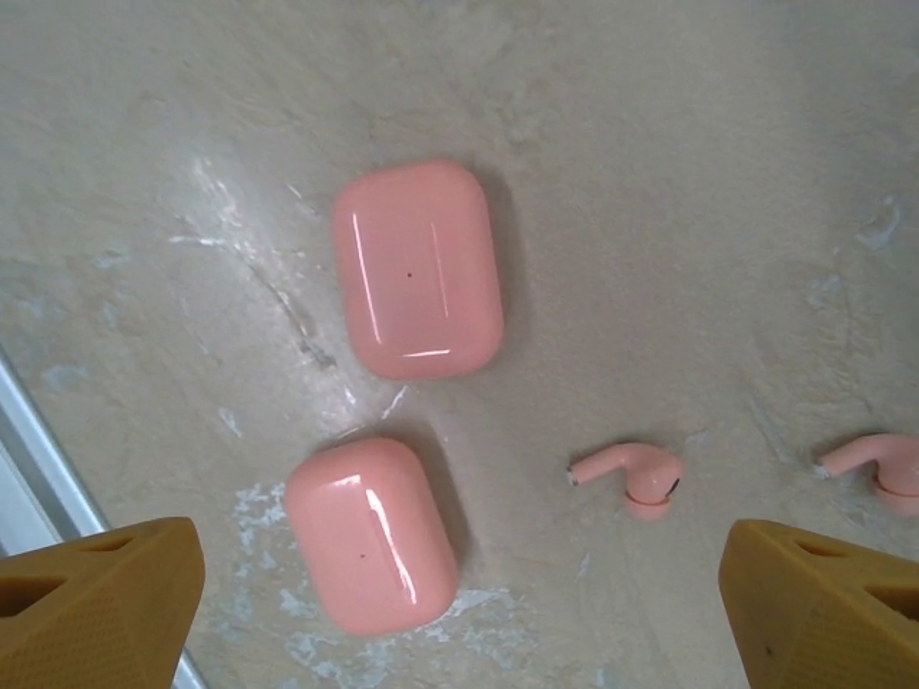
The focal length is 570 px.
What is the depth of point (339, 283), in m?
0.16
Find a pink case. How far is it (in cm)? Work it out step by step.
Position in the image: (409, 223)
Opposite edges: (401, 167), (433, 377)
Size in pixels = sqrt((433 - 401)**2 + (377 - 167)**2) = 212 px
Real size ~ 5.9 cm
Distance = focal length * real size / size in pixels = 570 * 5.9 / 212 = 15.9 cm
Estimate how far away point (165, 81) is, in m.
0.17
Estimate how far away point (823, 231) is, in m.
0.16
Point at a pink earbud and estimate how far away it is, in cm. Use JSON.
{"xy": [652, 467], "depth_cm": 16.2}
